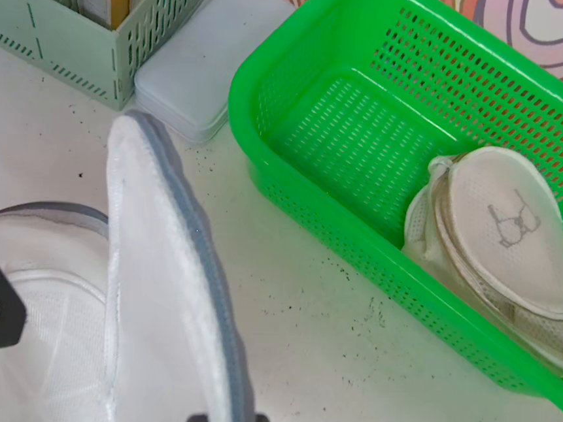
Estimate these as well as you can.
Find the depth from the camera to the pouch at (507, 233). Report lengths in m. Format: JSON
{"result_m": 0.431}

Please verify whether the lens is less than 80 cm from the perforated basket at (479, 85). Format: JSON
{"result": true}

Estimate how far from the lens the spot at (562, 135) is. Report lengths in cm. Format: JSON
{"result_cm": 45.7}

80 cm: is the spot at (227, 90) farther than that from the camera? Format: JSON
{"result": false}

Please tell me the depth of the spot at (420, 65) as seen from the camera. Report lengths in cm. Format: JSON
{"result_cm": 47.4}

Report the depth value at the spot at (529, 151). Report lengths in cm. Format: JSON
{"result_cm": 48.2}

